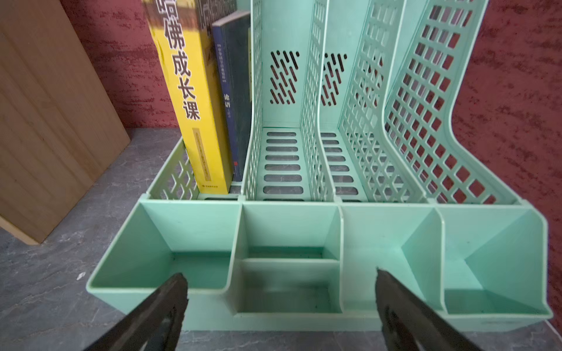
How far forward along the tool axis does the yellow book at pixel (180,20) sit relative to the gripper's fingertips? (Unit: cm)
About 12.2 cm
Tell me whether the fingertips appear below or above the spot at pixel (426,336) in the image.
Above
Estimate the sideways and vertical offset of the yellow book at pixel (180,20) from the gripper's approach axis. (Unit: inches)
Left by 3.0 in; up by 4.7 in
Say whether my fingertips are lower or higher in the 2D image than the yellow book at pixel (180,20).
Lower
